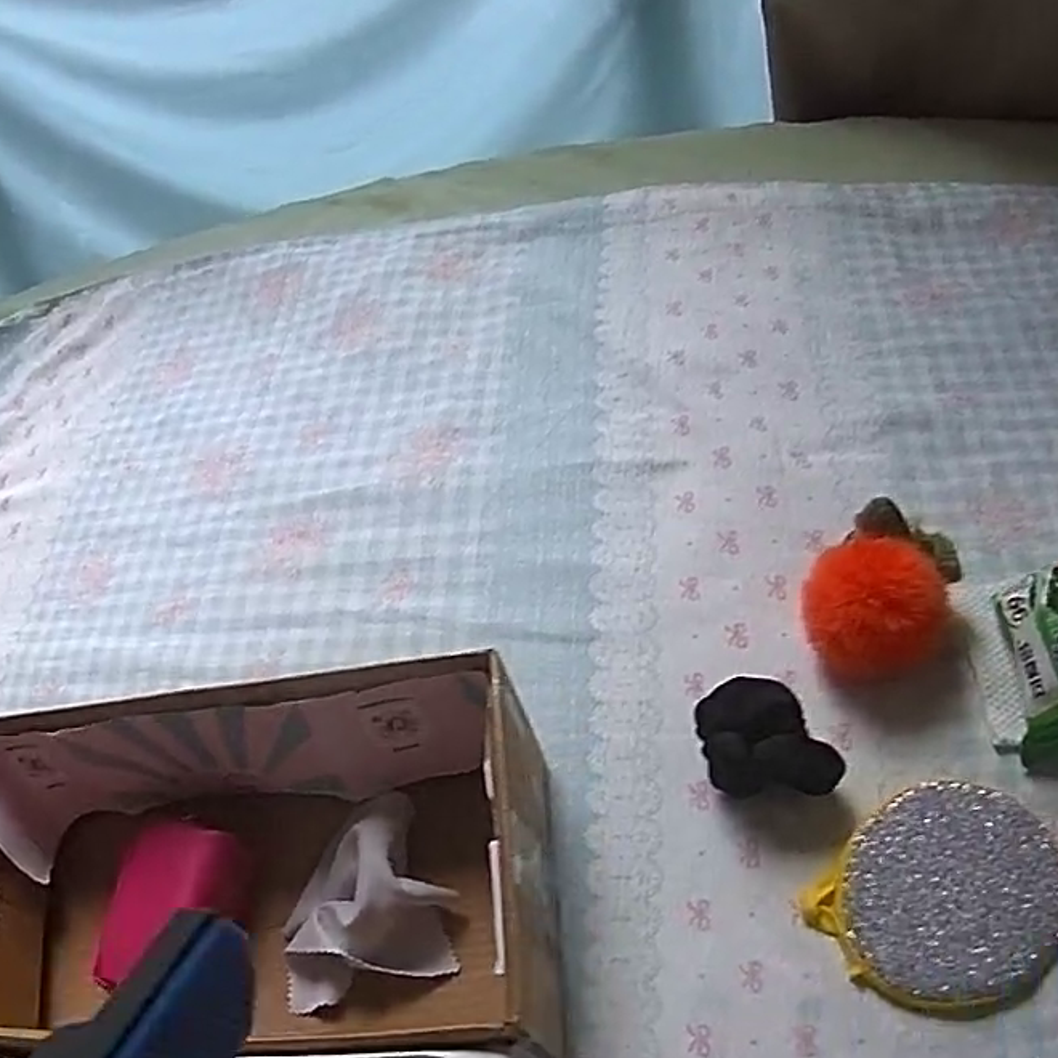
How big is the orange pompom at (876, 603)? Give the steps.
True span ≈ 7.3 cm
Opposite edges: (805, 632), (942, 578)
Apparent span = √((942 − 805)² + (632 − 578)²) = 147 px
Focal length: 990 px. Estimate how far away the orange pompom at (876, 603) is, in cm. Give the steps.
Depth = focal length × true span / apparent span = 990 × 7.3 / 147 = 49.2 cm
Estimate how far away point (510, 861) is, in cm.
37.9
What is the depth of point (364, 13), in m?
0.878
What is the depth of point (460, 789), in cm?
49.2
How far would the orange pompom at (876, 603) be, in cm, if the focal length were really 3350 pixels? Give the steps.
Depth = focal length × true span / apparent span = 3350 × 7.3 / 147 = 166.4 cm
